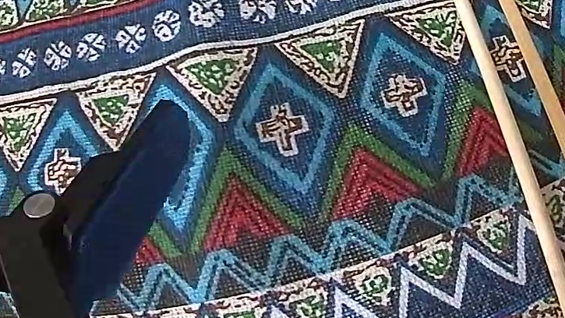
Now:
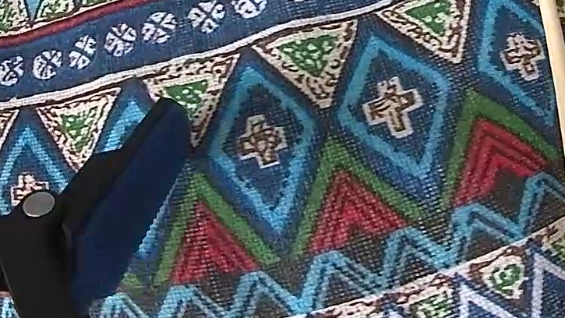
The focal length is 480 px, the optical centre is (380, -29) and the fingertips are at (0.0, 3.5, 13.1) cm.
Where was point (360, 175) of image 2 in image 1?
[249, 184]
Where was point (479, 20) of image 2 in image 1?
[365, 62]
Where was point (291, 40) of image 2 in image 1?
[198, 61]
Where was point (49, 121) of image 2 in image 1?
out of view
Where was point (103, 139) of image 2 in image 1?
[40, 143]
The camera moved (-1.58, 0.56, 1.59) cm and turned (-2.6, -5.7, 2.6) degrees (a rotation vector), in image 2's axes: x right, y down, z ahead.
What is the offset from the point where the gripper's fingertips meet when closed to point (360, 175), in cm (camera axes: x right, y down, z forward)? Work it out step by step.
Same point in image 1: (249, 184)
Lens distortion: too large to triangulate
Depth: about 10.8 cm
Right of the camera: about -0.5 cm
Down from the camera: about 4.9 cm
From the fingertips = (right, down, depth) - fingertips = (-0.5, 4.9, 10.8) - (0.0, 3.5, 13.1) = (-0.5, 1.4, -2.3) cm
Would the fingertips close on that exact spot? maybe
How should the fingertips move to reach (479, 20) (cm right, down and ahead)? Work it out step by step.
Same point in image 1: (365, 62)
Lens distortion: small
With the camera's turn undone = (365, 62) rotated by (2.6, 5.7, -2.6) degrees = (416, 39)
Disparity in x = 416 - 479 = -63 px
Pixels from centre = 416 - 380 = 36 px
Depth = (focal length * move right - pixels from centre * move ahead) / disparity = (480 * (-1.58) - 36 * 1.59) / (-63) = (-758.4 - 57.24) / (-63) = -815.64 / (-63) = 12.9 cm
Right of the camera = (x - centre x) * depth / focal length = (479 - 380) * 12.9 / 480 = 2.7 cm
Down from the camera = (y - centre y) * depth / focal length = (20 - (-29)) * 12.9 / 480 = 1.3 cm
From the fingertips = (right, down, depth) - fingertips = (2.7, 1.3, 12.9) - (0.0, 3.5, 13.1) = (2.7, -2.2, -0.2) cm
Would the fingertips close on that exact spot? no
